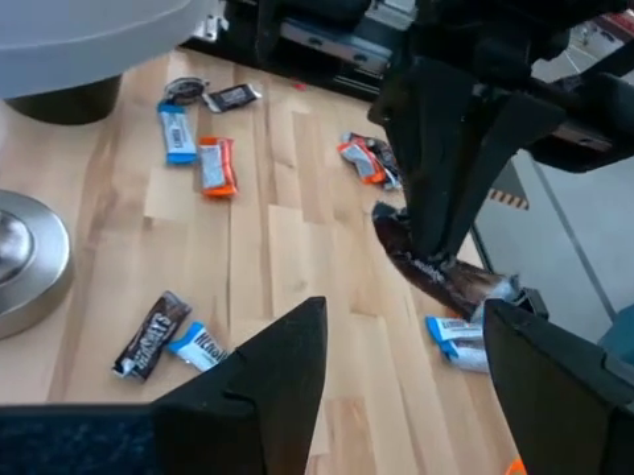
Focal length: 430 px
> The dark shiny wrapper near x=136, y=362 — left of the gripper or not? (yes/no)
Yes.
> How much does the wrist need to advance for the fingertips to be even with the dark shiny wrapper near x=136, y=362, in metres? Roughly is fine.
Estimated 0.19 m.
